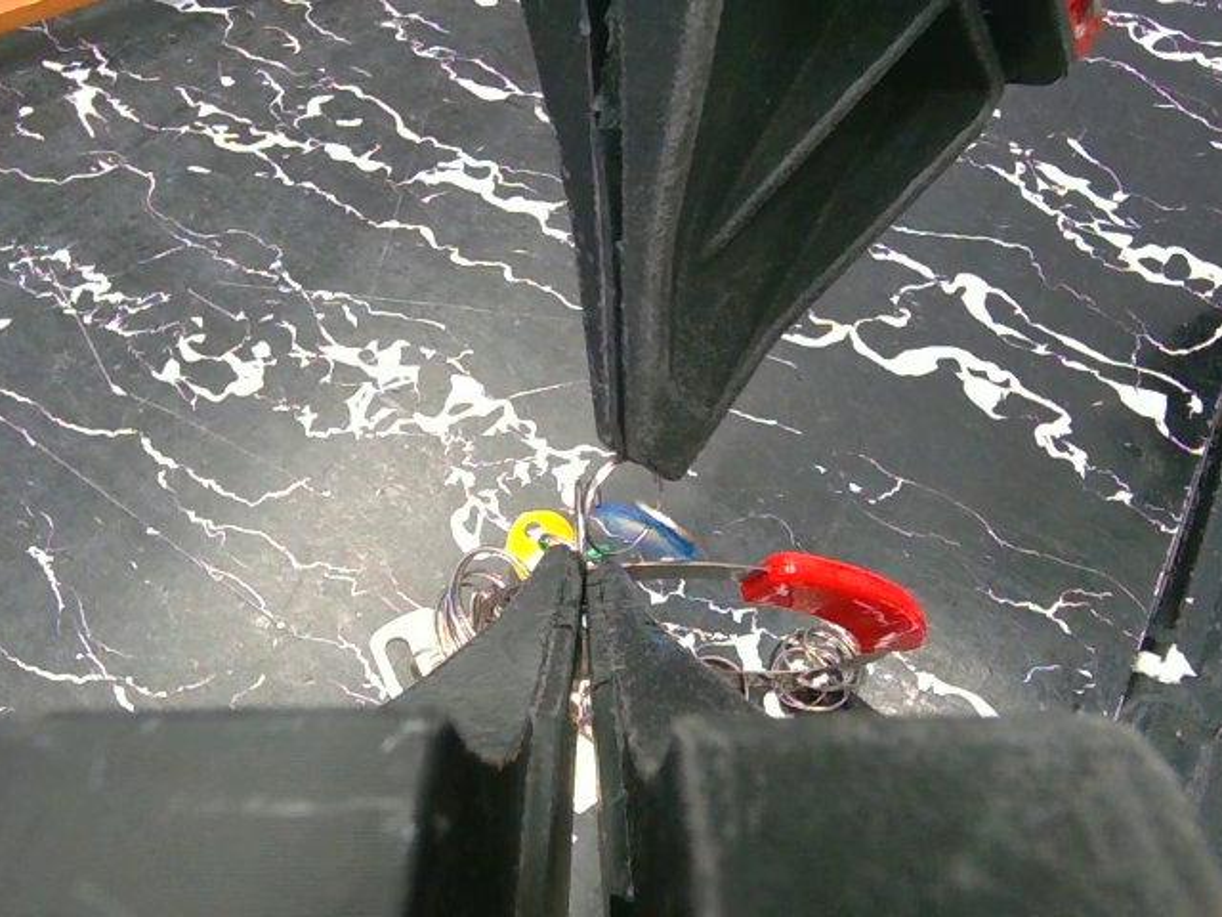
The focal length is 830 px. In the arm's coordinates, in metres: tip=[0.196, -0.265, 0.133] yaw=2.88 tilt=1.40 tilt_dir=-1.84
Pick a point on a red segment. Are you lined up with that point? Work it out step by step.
Red segment: at (810, 583)
Spot straight below the gripper: (574, 718)
Offset right in the picture ≈ 0.045 m
Offset up in the picture ≈ 0.003 m
Picture right, in the arm's axes = (cos(yaw), sin(yaw)) = (cos(2.88), sin(2.88)) = (-0.966, 0.259)
Picture up, in the arm's axes = (-sin(yaw), cos(yaw)) = (-0.259, -0.966)
Move = offset right × picture right + offset up × picture up = 0.045 × (-0.966, 0.259) + 0.003 × (-0.259, -0.966) = (-0.044, 0.009) m
Goal = tip + move = (0.196, -0.265) + (-0.044, 0.009) = (0.152, -0.256) m
Distance to move = √((-0.044)² + 0.009²) = 0.045 m
Lined up (within 0.02 m)? 0.045 ≥ 0.02, so no
